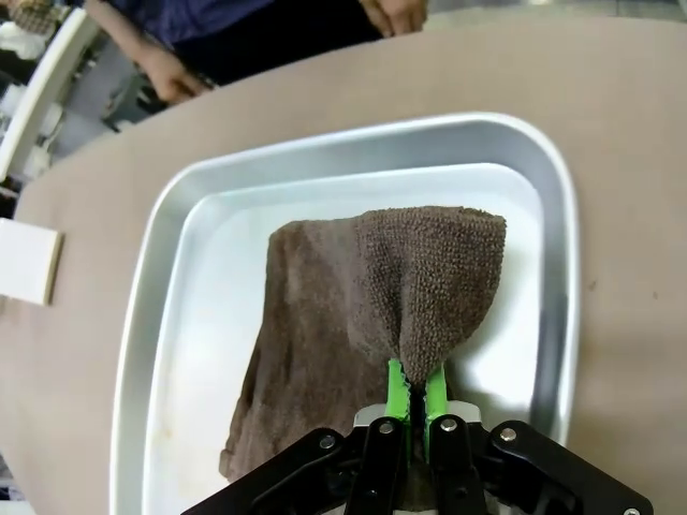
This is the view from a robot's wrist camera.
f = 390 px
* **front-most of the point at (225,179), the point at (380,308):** point at (380,308)
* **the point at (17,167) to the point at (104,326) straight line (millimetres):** 1480
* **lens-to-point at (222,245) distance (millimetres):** 276
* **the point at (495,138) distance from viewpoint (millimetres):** 185
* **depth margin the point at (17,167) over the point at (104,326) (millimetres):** 863
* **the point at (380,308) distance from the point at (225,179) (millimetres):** 194
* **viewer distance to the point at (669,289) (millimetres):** 133
